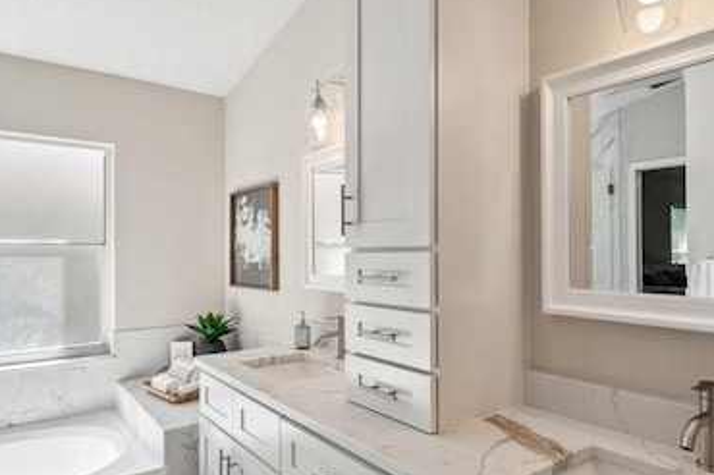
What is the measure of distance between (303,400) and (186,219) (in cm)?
209

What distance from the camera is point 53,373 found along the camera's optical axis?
286 cm

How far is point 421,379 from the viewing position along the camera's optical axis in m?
1.28

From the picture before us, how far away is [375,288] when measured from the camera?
1.45 m

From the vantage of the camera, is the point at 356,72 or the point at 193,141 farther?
the point at 193,141

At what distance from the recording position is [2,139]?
9.41 feet

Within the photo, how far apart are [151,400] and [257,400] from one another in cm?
128

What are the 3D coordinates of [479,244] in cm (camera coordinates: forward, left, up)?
(135, -34, -2)

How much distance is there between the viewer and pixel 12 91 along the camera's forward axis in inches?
110

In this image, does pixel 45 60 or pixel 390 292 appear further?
pixel 45 60

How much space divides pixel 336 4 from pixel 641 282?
182cm

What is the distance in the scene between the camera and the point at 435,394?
1250 millimetres

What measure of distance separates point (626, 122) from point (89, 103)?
2905 millimetres

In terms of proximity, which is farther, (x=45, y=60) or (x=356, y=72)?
(x=45, y=60)

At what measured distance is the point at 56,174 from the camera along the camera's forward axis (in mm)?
3020

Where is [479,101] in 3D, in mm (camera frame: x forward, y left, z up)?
(1354, -341, 372)

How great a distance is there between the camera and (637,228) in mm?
1211

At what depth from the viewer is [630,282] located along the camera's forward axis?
4.01 ft

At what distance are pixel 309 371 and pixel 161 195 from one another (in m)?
1.71

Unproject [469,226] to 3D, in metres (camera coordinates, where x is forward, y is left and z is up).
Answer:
(1.33, -0.31, 0.03)

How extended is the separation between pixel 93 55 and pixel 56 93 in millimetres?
314

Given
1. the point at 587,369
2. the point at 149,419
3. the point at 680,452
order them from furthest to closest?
the point at 149,419, the point at 587,369, the point at 680,452

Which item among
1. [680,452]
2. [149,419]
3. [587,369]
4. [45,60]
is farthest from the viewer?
[45,60]
